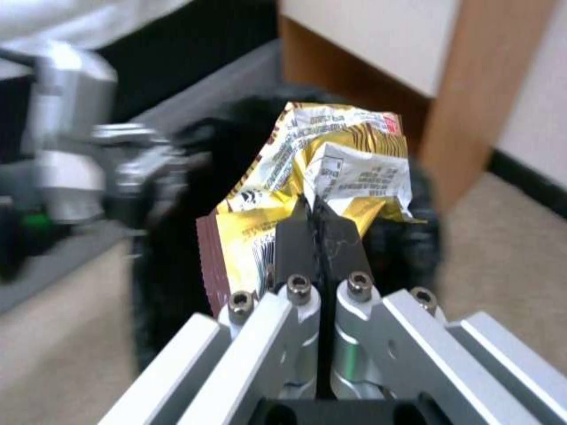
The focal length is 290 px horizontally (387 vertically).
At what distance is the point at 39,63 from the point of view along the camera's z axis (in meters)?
0.22

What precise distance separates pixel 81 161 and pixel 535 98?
76.9 centimetres

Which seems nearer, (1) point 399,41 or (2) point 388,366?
(2) point 388,366

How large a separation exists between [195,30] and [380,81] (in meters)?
0.52

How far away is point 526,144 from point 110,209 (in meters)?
0.79

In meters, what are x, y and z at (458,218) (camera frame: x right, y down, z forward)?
(0.396, 0.008, 0.658)

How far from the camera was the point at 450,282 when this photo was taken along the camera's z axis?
0.57 m

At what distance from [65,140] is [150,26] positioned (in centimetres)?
46.5

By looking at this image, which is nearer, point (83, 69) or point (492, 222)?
point (83, 69)

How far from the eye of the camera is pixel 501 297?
0.55m

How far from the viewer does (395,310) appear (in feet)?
0.25

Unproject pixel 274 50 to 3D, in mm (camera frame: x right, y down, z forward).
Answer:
(-26, -331, 780)

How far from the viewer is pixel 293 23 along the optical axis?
678mm

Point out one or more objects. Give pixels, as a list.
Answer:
- crumpled gold-and-white wrapper [319,172]

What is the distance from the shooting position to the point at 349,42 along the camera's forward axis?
0.48 metres

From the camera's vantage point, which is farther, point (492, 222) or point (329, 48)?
point (329, 48)

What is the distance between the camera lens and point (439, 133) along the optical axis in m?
0.48

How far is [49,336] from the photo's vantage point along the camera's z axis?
1.858 feet
